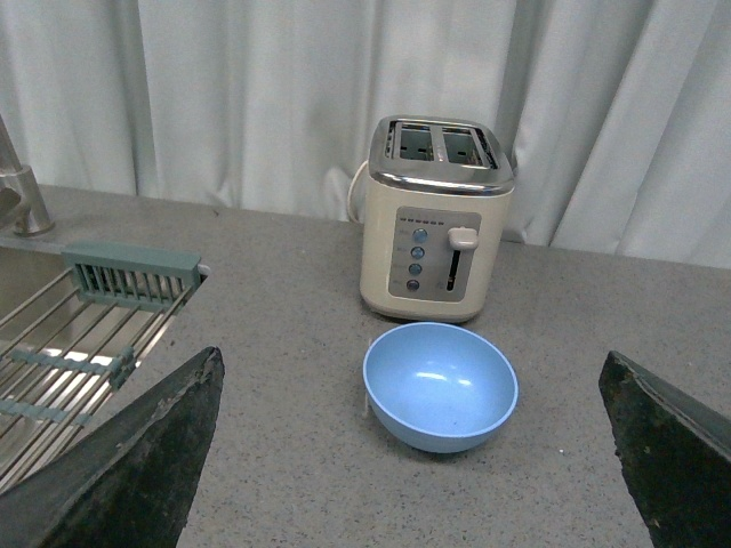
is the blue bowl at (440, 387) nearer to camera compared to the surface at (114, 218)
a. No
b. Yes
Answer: b
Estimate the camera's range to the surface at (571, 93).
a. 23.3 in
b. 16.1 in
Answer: a
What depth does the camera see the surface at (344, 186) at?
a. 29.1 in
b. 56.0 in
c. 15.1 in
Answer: a
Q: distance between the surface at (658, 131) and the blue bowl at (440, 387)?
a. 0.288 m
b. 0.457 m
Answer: b
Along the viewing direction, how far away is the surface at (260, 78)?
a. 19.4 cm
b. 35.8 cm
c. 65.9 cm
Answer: c
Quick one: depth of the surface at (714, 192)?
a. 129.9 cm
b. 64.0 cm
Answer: b
